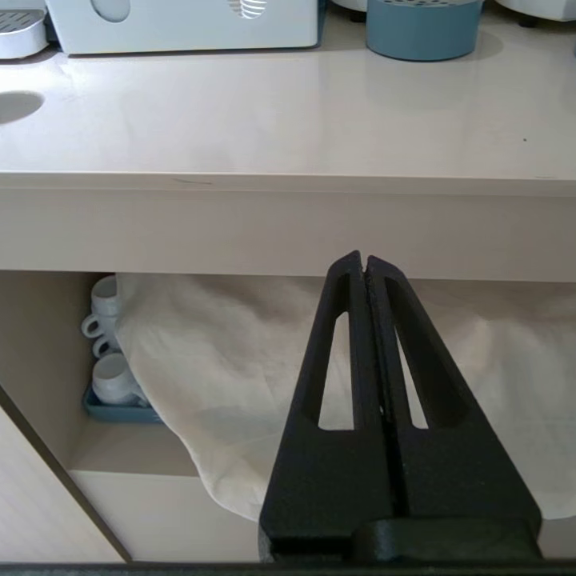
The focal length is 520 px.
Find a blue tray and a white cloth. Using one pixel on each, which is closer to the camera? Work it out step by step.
Blue tray: at (106, 413), depth ≈ 78.2 cm
White cloth: at (213, 330), depth ≈ 70.7 cm
Compare the depths: 70.7 < 78.2
Closer: white cloth
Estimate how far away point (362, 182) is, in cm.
37.9
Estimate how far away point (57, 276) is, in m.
0.711
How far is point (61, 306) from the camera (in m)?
0.722
